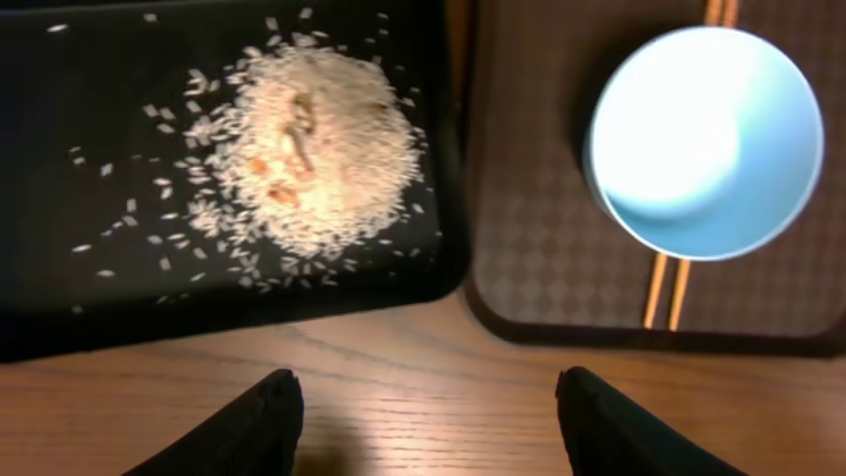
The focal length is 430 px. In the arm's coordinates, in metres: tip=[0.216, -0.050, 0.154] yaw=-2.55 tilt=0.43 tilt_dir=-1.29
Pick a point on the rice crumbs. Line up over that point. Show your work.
Rice crumbs: at (311, 147)
Spot straight below the gripper: (385, 282)
Gap right in the image ≈ -0.043 m
Gap up in the image ≈ 0.078 m
Image right, in the arm's axes = (cos(yaw), sin(yaw)) = (cos(-2.55), sin(-2.55)) = (-0.830, -0.558)
Image up, in the arm's axes = (-sin(yaw), cos(yaw)) = (0.558, -0.830)
Move = gap right × image right + gap up × image up = -0.043 × (-0.830, -0.558) + 0.078 × (0.558, -0.830) = (0.079, -0.041) m
Target = tip + move = (0.216, -0.050) + (0.079, -0.041) = (0.295, -0.091) m
Length of the move = √(0.079² + (-0.041)²) = 0.089 m
Lined up to begin with (within 0.02 m)? 0.089 ≥ 0.02, so no
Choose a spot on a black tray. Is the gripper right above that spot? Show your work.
Black tray: at (79, 304)
Spot straight below the gripper: (385, 282)
Gap right in the image ≈ -0.173 m
Gap up in the image ≈ -0.013 m
Image right, in the arm's axes = (cos(yaw), sin(yaw)) = (cos(-2.55), sin(-2.55)) = (-0.830, -0.558)
Image up, in the arm's axes = (-sin(yaw), cos(yaw)) = (0.558, -0.830)
Move = gap right × image right + gap up × image up = -0.173 × (-0.830, -0.558) + (-0.013) × (0.558, -0.830) = (0.136, 0.107) m
Target = tip + move = (0.216, -0.050) + (0.136, 0.107) = (0.352, 0.057) m
Length of the move = √(0.136² + 0.107²) = 0.173 m
Lined up (within 0.02 m)? 0.173 ≥ 0.02, so no
